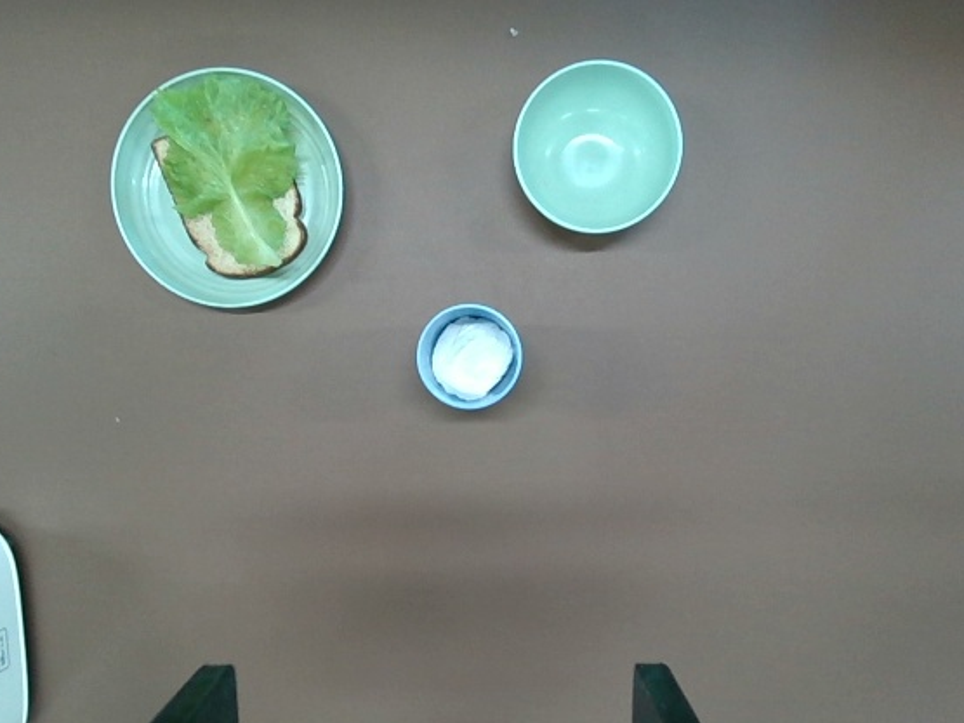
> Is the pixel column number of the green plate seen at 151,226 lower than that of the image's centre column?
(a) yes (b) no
a
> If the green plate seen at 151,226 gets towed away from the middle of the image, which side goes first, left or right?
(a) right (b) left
b
